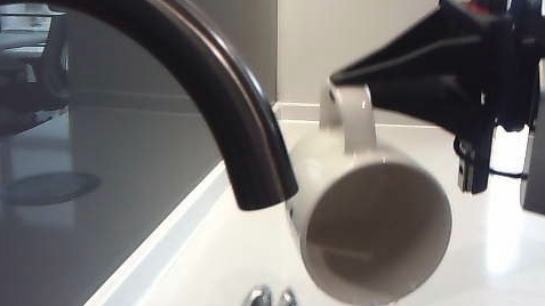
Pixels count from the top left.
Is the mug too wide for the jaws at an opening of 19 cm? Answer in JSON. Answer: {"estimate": false}
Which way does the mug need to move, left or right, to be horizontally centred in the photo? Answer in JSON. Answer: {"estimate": "left"}
